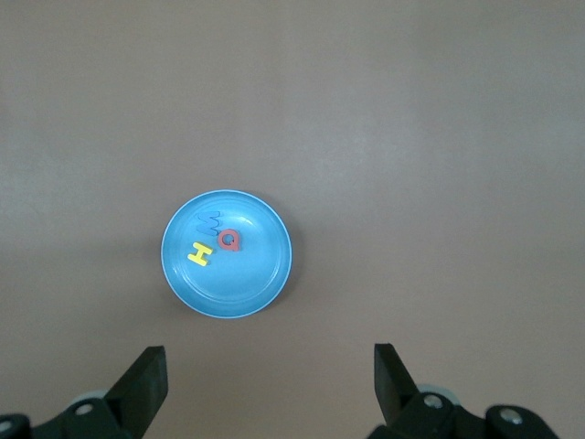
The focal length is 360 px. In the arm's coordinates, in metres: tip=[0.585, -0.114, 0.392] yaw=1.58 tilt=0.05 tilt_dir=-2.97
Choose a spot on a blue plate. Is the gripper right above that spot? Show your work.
Blue plate: at (248, 279)
Spot straight below the gripper: (287, 243)
Offset right in the picture ~ -0.062 m
Offset up in the picture ~ -0.058 m
Picture right, in the arm's axes = (cos(yaw), sin(yaw)) = (cos(1.58), sin(1.58)) = (-0.009, 1.000)
Picture up, in the arm's axes = (-sin(yaw), cos(yaw)) = (-1.000, -0.009)
Move = offset right * picture right + offset up * picture up = -0.062 * (-0.009, 1.000) + (-0.058) * (-1.000, -0.009) = (0.059, -0.061) m
Target = tip + move = (0.585, -0.114) + (0.059, -0.061) = (0.644, -0.175) m
Length of the move = sqrt(0.059**2 + (-0.061)**2) = 0.085 m
Lined up (within 0.02 m)? 0.085 >= 0.02, so no
